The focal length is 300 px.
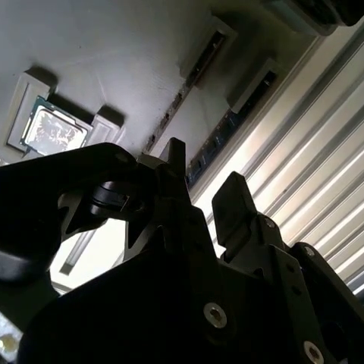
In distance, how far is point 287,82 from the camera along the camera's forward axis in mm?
194

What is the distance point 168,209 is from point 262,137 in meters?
0.138

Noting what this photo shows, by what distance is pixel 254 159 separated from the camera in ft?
0.731

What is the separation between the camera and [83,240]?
10.42 inches

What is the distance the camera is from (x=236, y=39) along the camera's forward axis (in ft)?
0.579

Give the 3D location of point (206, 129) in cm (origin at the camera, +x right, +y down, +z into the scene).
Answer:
(1.6, -3.6, 20.4)

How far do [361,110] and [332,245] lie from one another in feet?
0.410

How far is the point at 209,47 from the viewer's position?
0.160 metres

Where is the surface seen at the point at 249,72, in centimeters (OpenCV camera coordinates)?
(4.2, -6.9, 18.6)

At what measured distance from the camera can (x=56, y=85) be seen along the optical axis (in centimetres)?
18.9

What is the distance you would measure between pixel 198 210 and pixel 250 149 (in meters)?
0.131

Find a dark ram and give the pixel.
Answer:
[214, 151]

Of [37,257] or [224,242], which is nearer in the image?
[37,257]

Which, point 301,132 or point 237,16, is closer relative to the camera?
point 237,16

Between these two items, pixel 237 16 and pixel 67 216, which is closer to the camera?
pixel 67 216

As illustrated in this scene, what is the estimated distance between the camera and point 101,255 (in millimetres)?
273

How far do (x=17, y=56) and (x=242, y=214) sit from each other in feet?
0.534

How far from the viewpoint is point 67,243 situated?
266mm
